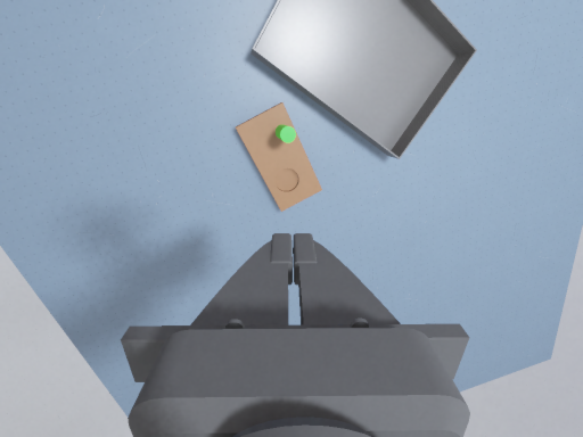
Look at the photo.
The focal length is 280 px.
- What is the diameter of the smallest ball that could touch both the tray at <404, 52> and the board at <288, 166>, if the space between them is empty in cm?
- ~2.4 centimetres.
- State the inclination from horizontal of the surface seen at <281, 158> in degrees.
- ~0 deg.
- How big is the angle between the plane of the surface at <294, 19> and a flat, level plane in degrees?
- ~0 deg.
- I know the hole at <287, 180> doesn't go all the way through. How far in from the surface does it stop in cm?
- ~0.5 centimetres.
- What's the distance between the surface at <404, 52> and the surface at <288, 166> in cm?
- ~19.7 centimetres.
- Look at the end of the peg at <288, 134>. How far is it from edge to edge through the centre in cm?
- ~1.7 centimetres.
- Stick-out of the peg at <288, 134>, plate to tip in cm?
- ~3.9 centimetres.
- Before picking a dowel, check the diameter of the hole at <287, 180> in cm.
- ~3.1 centimetres.
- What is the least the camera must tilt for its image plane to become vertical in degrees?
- ~66 deg.
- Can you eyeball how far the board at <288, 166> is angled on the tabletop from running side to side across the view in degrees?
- ~64 deg.
